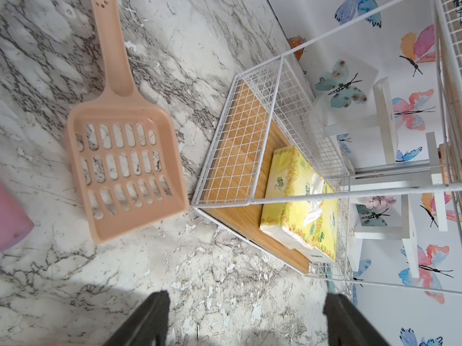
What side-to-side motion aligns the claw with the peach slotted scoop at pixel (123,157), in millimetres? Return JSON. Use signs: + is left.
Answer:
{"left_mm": 107}
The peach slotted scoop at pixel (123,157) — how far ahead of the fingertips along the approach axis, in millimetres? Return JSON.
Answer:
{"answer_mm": 128}
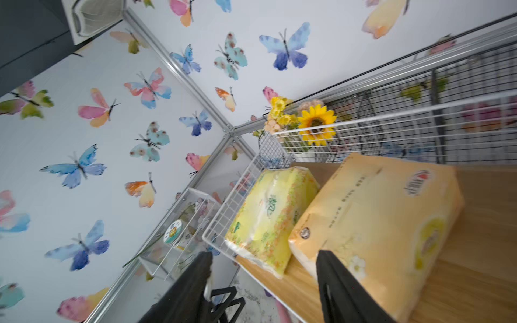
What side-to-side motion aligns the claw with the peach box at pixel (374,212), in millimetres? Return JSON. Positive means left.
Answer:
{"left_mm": -93}
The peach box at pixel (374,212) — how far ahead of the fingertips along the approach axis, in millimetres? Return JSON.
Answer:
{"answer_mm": 53}
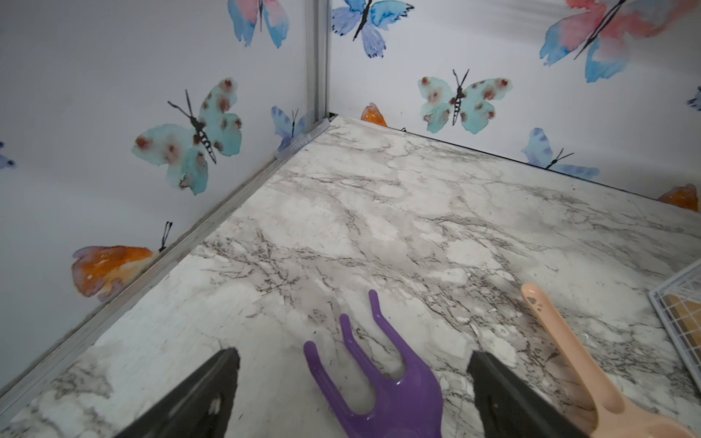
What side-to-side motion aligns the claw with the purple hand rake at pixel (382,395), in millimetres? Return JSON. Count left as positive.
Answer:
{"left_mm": -19}
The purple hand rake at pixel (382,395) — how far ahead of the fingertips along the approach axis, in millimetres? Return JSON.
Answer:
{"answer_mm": 37}
